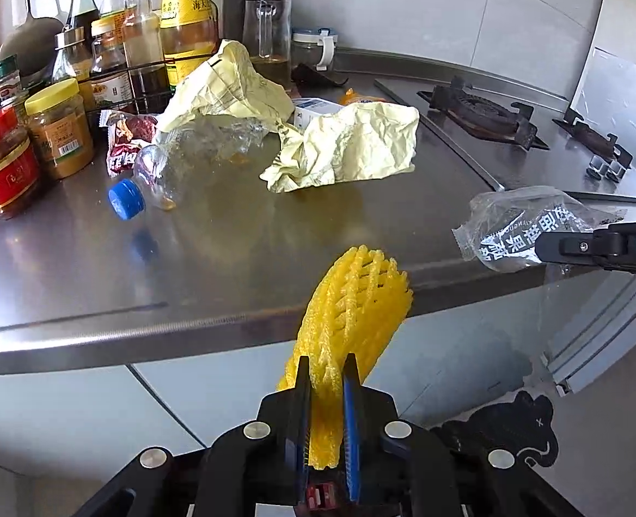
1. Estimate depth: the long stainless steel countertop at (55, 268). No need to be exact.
Roughly 8 inches from the viewpoint.
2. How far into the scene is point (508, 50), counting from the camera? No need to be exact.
26 inches from the camera.
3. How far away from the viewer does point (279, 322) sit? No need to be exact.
Point (279, 322) sits about 8 inches away.
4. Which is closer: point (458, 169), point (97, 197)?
Closer: point (97, 197)
